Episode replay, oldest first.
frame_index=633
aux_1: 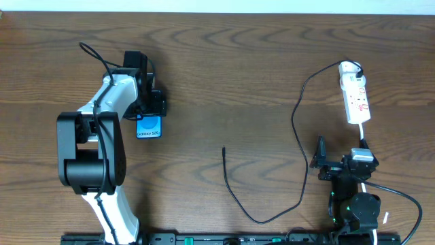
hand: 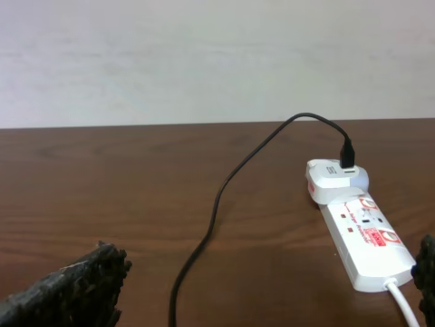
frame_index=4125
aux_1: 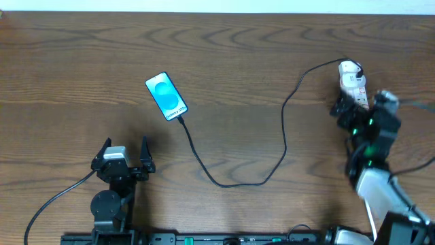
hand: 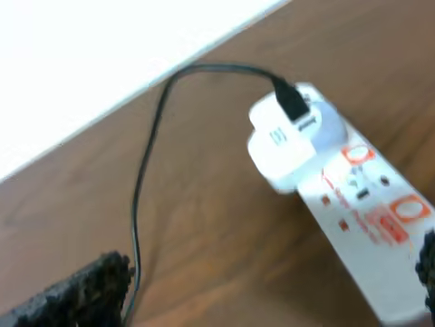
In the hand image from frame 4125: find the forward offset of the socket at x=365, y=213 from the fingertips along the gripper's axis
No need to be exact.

9 cm.

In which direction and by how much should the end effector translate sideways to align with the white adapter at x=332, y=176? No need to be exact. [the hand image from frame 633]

Roughly 8 cm right.

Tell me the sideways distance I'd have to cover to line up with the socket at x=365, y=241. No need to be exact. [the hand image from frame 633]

Just about 10 cm right.

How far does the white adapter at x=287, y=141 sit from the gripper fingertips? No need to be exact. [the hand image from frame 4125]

About 12 cm.

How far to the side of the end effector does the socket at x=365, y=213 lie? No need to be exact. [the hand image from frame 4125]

7 cm right to line up with the socket at x=365, y=213.

